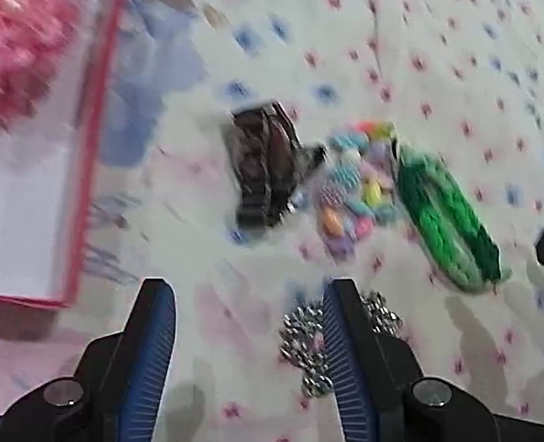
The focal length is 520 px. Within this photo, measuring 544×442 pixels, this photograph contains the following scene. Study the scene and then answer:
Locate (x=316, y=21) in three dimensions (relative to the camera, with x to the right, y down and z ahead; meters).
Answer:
(0.024, -0.105, 0.260)

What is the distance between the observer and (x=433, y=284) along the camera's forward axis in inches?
9.67

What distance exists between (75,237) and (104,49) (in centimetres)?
6.7

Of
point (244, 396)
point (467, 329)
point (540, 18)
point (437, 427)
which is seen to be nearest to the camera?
point (437, 427)

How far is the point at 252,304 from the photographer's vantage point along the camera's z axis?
0.661 feet

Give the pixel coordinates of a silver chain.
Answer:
(307,349)

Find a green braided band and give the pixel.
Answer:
(446, 220)

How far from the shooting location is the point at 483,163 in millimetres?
275

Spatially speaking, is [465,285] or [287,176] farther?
[465,285]

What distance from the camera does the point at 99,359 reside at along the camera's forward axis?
9.3 cm

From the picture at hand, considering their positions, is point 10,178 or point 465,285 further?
point 465,285

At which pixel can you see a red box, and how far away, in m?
(98, 81), 0.166 m

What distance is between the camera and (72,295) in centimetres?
14.5

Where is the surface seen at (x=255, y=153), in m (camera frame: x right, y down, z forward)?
(-0.007, -0.027, 0.205)

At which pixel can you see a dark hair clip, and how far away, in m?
[266, 169], 0.203 m

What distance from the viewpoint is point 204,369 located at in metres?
0.18

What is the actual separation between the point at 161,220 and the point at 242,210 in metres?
0.03

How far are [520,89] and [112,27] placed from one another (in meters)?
0.26

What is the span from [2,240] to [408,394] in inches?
5.41

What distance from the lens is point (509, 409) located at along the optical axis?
22.7 cm

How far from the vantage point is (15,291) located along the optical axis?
156 millimetres

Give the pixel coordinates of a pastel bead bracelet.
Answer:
(354, 190)
